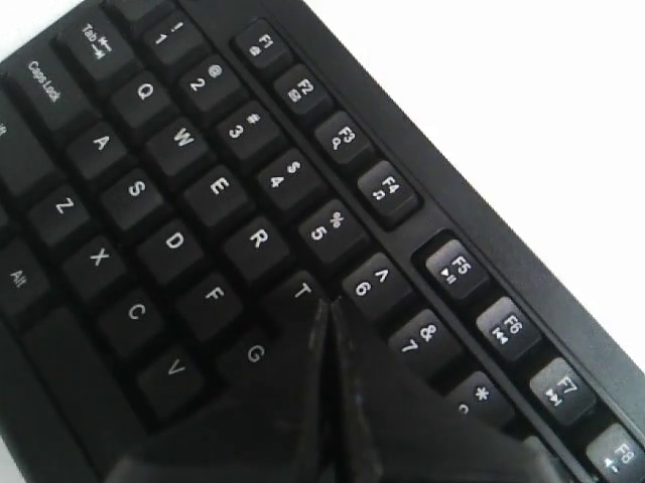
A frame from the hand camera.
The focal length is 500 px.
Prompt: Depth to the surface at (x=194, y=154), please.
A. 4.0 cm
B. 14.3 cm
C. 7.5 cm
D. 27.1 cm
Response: B

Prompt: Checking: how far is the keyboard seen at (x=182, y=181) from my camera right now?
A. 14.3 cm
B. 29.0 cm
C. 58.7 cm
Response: A

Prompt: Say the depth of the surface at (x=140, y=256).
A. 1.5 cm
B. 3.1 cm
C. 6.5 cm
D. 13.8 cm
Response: D

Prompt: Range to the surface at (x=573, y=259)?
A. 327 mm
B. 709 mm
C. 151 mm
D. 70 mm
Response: C

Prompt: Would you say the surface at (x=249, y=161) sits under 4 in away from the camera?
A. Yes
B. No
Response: B

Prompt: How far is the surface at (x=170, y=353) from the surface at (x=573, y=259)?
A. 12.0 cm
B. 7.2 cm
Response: A

